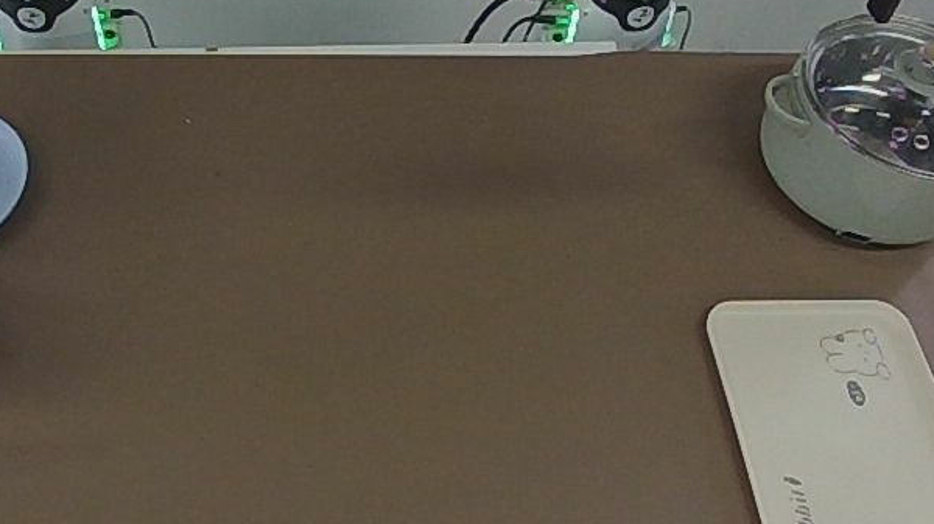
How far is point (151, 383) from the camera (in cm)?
96.9
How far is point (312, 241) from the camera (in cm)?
107.4
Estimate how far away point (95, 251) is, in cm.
106.1
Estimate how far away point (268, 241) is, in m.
1.074
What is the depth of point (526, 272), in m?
1.056
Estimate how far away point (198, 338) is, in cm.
99.9
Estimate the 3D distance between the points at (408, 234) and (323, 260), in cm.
10.4
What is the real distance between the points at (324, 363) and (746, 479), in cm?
42.4
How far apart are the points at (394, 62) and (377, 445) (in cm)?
53.2
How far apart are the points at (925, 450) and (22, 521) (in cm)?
87.2
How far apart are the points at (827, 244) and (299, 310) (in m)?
0.600
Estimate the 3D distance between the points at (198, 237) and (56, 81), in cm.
31.4
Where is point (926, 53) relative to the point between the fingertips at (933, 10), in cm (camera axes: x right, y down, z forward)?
17.5, -2.4, 29.2
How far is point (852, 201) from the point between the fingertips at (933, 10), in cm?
36.4
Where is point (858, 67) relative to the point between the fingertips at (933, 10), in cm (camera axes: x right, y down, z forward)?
14.0, -2.2, 36.0
